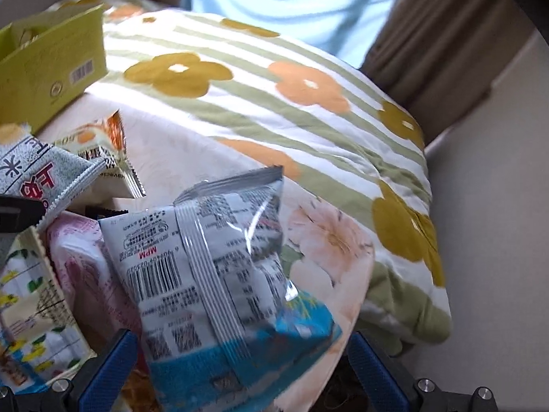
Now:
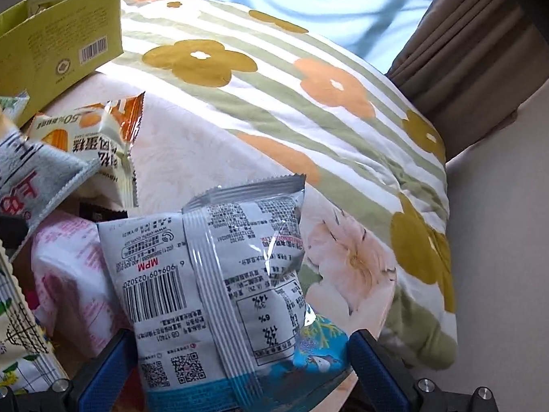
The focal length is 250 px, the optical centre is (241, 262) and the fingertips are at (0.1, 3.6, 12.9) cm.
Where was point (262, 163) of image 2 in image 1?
[242, 162]
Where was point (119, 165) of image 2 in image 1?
[119, 168]
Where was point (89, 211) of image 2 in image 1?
[94, 213]
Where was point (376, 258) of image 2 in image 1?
[353, 235]
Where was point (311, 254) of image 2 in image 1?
[291, 235]
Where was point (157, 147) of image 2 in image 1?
[148, 156]
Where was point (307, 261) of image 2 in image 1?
[288, 242]
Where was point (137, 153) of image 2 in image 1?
[131, 162]
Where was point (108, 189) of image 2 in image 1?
[116, 186]
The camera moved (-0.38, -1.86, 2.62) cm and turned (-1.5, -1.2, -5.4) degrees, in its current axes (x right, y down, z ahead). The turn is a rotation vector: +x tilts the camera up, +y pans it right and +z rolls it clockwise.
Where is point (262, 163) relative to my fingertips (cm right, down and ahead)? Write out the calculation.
In image 1: (242, 162)
Lens distortion: small
With the camera's turn undone = (242, 162) rotated by (1.5, 1.2, 5.4) degrees = (257, 155)
Shift in y = 155 - 163 = -8 px, too small to triangulate
Depth by eye: about 20.9 cm
Right of the camera: about 1.8 cm
Down from the camera: about -8.7 cm
From the fingertips = (right, down, depth) - fingertips = (1.8, -8.7, 20.9) - (0.1, 3.6, 12.9) = (1.7, -12.3, 8.0) cm
Between the fingers? no
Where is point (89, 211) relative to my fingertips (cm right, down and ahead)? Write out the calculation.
In image 1: (94, 213)
Lens distortion: large, but it mostly cancels out here
With the camera's turn undone = (94, 213) rotated by (1.5, 1.2, 5.4) degrees = (106, 193)
Shift in y = 193 - 211 = -18 px
Pixels from centre = 193 - 262 = -69 px
Depth = (focal length * move down - pixels from centre * move ahead) / shift = (250 * (-1.86) - (-69) * 2.62) / (-18) = (-465 - (-180.78)) / (-18) = -284.22 / (-18) = 15.8 cm
Right of the camera: about -11.4 cm
Down from the camera: about -3.8 cm
From the fingertips = (right, down, depth) - fingertips = (-11.4, -3.8, 15.8) - (0.1, 3.6, 12.9) = (-11.5, -7.4, 2.9) cm
Between the fingers? no
